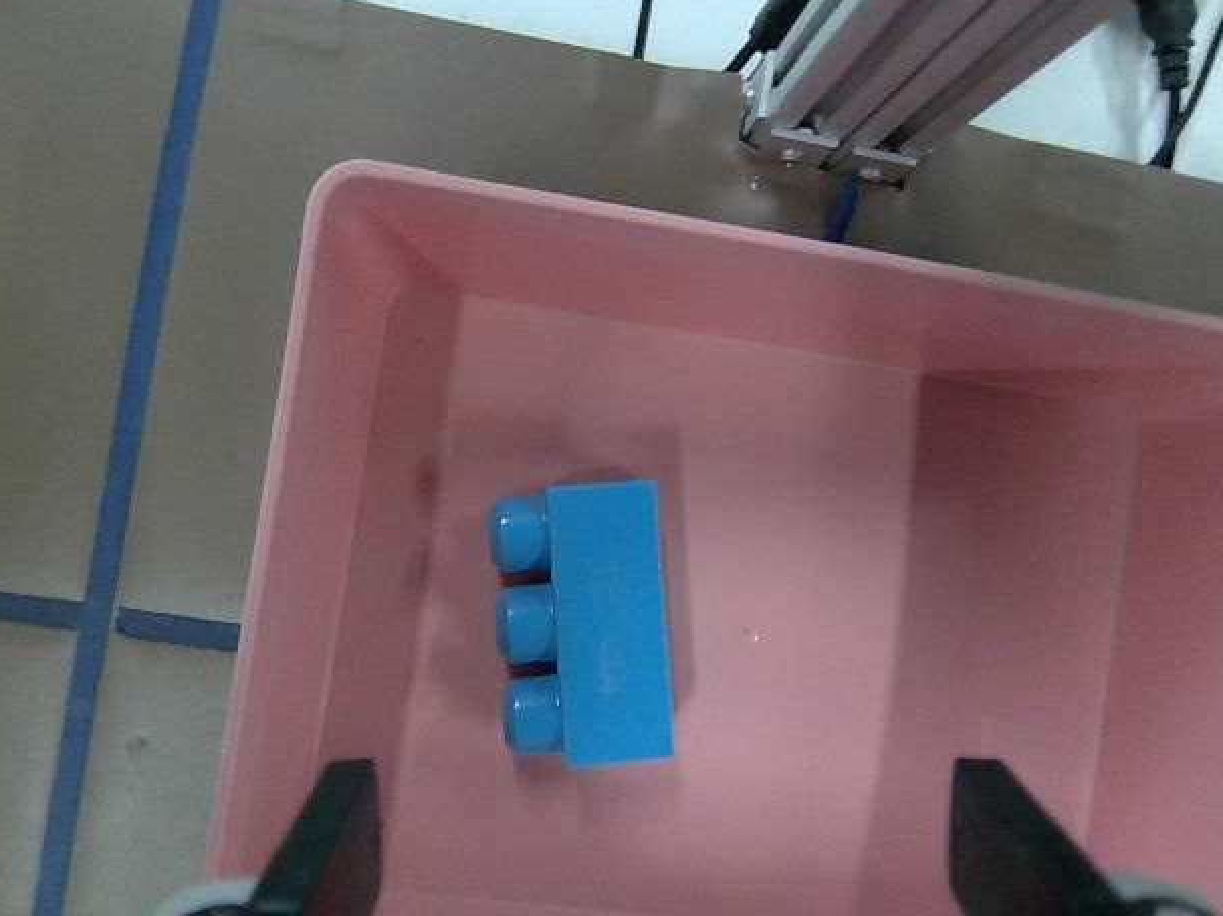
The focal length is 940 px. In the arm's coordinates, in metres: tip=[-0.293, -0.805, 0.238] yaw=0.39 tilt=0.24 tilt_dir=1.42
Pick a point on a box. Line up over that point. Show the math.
Box: at (949, 487)
Going straight down, the gripper lands at: (581, 650)
Error right in the picture ≈ 0.149 m
Error up in the picture ≈ 0.055 m
Picture right, in the arm's axes = (cos(yaw), sin(yaw)) = (cos(0.39), sin(0.39)) = (0.925, 0.380)
Picture up, in the arm's axes = (-sin(yaw), cos(yaw)) = (-0.380, 0.925)
Move = error right × picture right + error up × picture up = 0.149 × (0.925, 0.380) + 0.055 × (-0.380, 0.925) = (0.117, 0.107) m
Target = tip + move = (-0.293, -0.805) + (0.117, 0.107) = (-0.176, -0.698) m
Length of the move = √(0.117² + 0.107²) = 0.159 m
Lined up before the move (within 0.02 m)? 0.159 ≥ 0.02, so no
